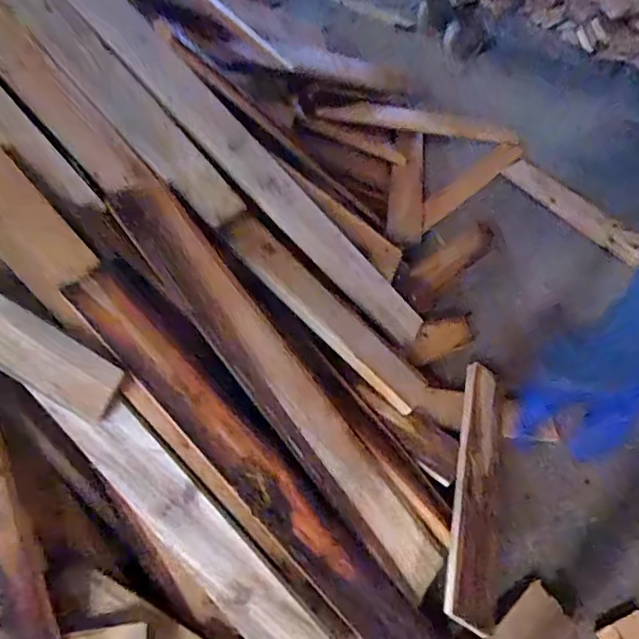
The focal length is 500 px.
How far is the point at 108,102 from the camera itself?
55.1 centimetres

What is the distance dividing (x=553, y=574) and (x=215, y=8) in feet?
3.023

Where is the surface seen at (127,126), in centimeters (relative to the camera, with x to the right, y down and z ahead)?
(-20.9, -21.1, 55.0)

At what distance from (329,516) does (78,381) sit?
0.250m

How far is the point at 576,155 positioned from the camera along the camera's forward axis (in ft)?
3.223

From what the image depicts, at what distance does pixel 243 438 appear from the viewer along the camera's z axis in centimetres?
45.5

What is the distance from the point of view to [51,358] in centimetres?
42.0

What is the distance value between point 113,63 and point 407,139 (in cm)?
58.2

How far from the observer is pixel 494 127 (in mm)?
1035

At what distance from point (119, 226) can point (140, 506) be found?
0.266 m

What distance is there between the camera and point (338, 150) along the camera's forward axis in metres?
0.912

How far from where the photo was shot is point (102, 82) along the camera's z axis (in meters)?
0.551

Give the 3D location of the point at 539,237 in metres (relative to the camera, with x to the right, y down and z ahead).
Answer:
(0.395, -0.148, 0.873)

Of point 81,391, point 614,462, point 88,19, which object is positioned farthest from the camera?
point 614,462

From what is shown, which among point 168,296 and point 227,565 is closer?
point 227,565

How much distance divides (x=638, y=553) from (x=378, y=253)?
0.477m

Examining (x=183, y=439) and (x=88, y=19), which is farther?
(x=88, y=19)

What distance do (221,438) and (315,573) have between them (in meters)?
0.146

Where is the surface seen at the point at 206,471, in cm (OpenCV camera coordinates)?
(-9.9, 13.3, 44.4)

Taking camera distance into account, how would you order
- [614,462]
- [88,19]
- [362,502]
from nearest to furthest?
[362,502], [88,19], [614,462]

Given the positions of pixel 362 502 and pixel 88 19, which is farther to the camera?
pixel 88 19

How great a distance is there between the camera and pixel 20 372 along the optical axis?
1.375ft

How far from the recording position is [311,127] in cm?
85.7
